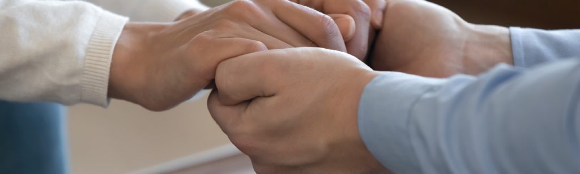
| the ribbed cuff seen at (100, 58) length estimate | 0.068 m |
